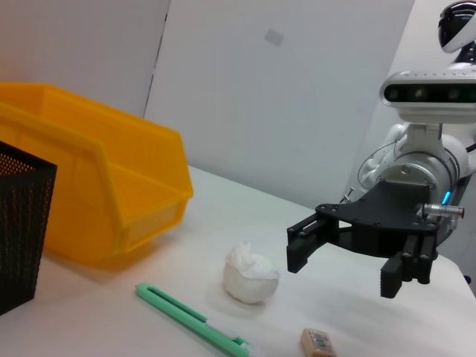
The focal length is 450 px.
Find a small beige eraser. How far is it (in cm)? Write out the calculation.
Pixel: (322, 343)
Edge pixels: (300, 342), (330, 342)
Apparent size = 330 - 300 = 30 px
Physical size ~ 2.5 cm
Depth = focal length * physical size / apparent size = 450 * 2.5 / 30 = 37.5 cm
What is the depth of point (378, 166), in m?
1.950
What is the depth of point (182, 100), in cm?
86.3
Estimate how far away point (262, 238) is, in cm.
60.3
